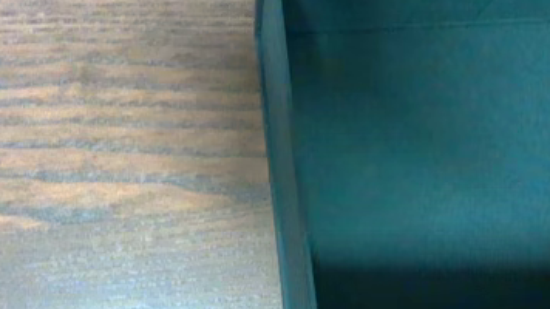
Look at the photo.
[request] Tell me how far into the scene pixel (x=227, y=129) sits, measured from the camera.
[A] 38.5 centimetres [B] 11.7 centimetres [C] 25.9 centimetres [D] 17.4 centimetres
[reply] C
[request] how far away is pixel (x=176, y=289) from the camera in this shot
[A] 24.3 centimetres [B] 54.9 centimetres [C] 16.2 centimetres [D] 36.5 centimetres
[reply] A
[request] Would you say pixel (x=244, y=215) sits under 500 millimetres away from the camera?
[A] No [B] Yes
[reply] B
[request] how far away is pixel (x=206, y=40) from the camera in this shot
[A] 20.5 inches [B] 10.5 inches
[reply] B
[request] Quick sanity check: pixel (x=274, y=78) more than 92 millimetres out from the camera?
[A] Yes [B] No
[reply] A
